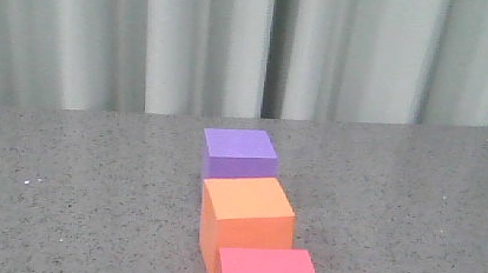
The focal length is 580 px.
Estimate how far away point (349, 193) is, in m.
0.585
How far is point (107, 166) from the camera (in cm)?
58.1
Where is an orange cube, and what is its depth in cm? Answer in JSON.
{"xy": [246, 212], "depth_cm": 41.4}
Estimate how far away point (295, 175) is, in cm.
60.8
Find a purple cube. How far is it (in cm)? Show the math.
Pixel: (239, 153)
Endpoints: (204, 153), (276, 153)
Size in the image = 276 - 204 = 72 px
Actual size ≈ 6.3 cm
Depth = focal length * actual size / size in the image = 580 * 6.3 / 72 = 50.8 cm
